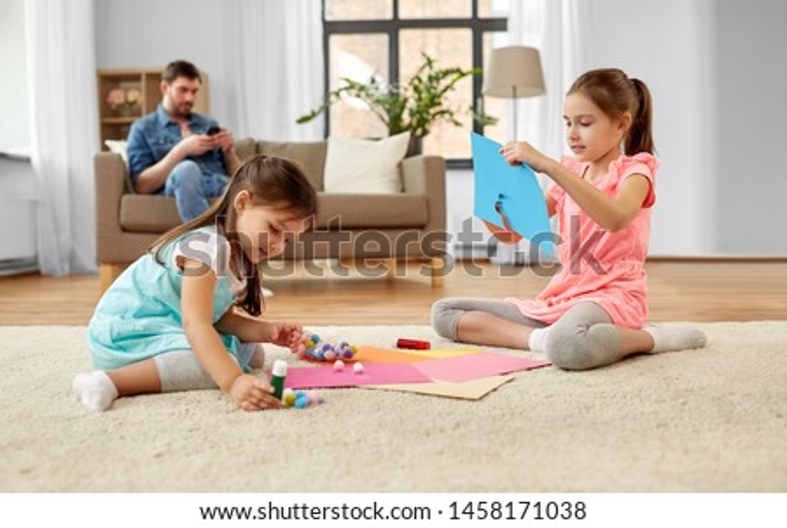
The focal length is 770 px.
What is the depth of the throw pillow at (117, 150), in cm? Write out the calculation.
Opposite edges: (124, 140), (124, 162)
Physical size ≈ 10.3 cm
Size in the image = 162 - 140 = 22 px
Distance = focal length · physical size / size in the image = 770 · 10.3 / 22 = 360.5 cm
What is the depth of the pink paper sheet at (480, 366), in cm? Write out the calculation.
Opposite edges: (429, 377), (543, 360)
Physical size ≈ 19.8 cm
Size in the image = √((543 - 429)² + (377 - 360)²) = 115 px
Distance = focal length · physical size / size in the image = 770 · 19.8 / 115 = 132.6 cm
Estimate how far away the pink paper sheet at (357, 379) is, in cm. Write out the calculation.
Opposite edges: (285, 382), (426, 375)
Physical size ≈ 22.8 cm
Size in the image = √((426 - 285)² + (382 - 375)²) = 141 px
Distance = focal length · physical size / size in the image = 770 · 22.8 / 141 = 124.5 cm
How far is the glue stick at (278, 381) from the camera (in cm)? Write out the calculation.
Opposite edges: (281, 359), (275, 397)
Physical size ≈ 5.1 cm
Size in the image = √((281 - 275)² + (397 - 359)²) = 38 px
Distance = focal length · physical size / size in the image = 770 · 5.1 / 38 = 103.3 cm
